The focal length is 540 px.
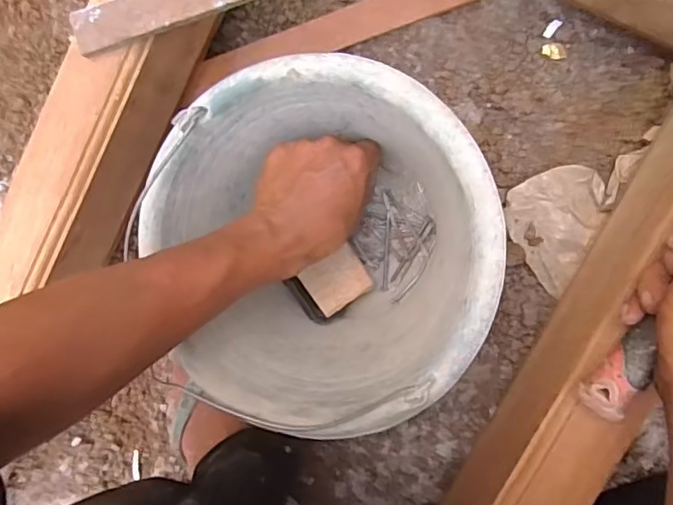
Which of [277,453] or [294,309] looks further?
[294,309]

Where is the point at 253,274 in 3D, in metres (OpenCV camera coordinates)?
(-0.057, 0.015, 0.376)

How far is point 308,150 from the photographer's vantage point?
1.387 ft

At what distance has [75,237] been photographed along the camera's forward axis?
45.1 cm

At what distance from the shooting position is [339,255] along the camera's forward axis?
0.50m

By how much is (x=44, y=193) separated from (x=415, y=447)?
40.7 centimetres

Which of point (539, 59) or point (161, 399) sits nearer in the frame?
point (539, 59)

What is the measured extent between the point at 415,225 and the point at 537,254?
0.12 m

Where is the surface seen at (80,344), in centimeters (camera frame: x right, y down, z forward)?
(-13.3, 4.7, 28.4)

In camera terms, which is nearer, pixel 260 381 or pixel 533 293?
pixel 260 381

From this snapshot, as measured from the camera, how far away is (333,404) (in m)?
0.39

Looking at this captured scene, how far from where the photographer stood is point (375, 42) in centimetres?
50.7

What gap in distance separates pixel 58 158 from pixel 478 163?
1.026ft

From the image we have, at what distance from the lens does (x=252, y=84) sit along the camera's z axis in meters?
0.38

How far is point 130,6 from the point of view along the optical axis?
37.7cm

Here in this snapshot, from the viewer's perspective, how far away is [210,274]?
35.2cm

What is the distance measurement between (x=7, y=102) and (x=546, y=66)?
1.760 feet

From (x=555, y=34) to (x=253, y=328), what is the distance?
38.6 cm

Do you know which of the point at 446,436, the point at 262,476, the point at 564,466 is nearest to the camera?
the point at 262,476

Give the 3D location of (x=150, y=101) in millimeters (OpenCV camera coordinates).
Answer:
(-158, -128, 448)

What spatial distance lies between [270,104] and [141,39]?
0.11m

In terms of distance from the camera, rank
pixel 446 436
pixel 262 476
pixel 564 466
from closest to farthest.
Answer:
1. pixel 262 476
2. pixel 564 466
3. pixel 446 436

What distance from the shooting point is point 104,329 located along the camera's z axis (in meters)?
0.29
